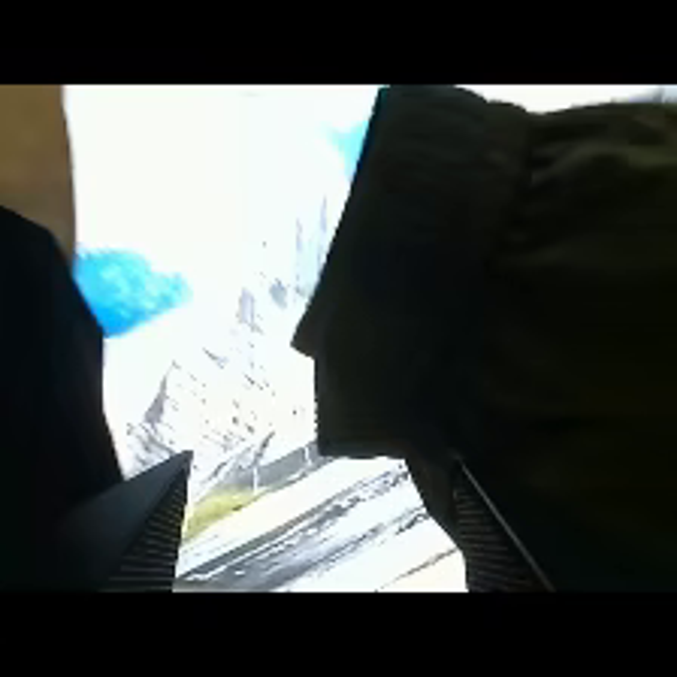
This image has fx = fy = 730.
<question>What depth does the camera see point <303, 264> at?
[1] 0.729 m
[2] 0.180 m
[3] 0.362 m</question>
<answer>3</answer>
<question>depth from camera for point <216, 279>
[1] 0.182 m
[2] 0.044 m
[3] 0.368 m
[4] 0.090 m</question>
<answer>3</answer>
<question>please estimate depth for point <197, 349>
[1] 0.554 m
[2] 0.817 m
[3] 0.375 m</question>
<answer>3</answer>
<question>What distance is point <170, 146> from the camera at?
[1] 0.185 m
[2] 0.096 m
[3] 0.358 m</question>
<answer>3</answer>
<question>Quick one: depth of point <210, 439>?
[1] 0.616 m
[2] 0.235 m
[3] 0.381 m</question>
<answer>3</answer>
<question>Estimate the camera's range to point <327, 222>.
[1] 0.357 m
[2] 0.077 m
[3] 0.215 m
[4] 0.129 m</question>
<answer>1</answer>
